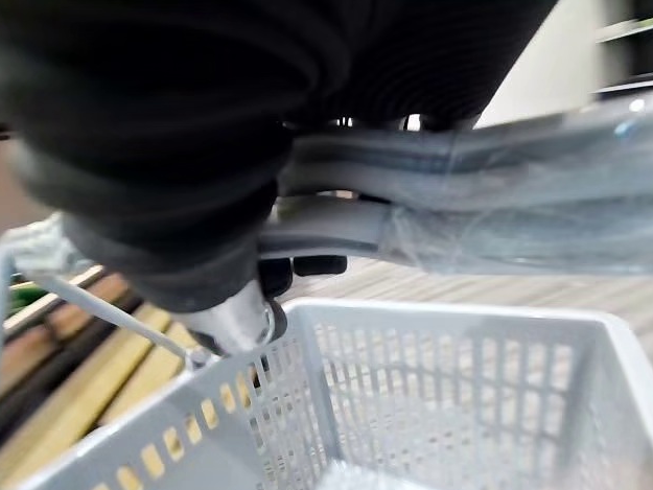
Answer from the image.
Is it the spot at pixel (646, 467) or the spot at pixel (380, 97) that's closer to the camera?
spot at pixel (380, 97)
If I'm looking through this camera, how far away is the spot at pixel (479, 92) in cm? Number only.
8.0
What distance is the spot at pixel (333, 410) from the camera at in cm? Number only.
32.1
Which is more close to camera, the spot at pixel (330, 246) or the spot at pixel (342, 371)?
spot at pixel (330, 246)
Report the depth value at the spot at pixel (302, 251). Give it in cm. Number only.
10.2
Let me check the distance from the spot at pixel (479, 92) to the spot at pixel (342, 371). Give it in cm. Number only.
28.2
How far apart, point to point, are the spot at pixel (333, 410) and the spot at pixel (380, 97) in cm? Number only.
31.9
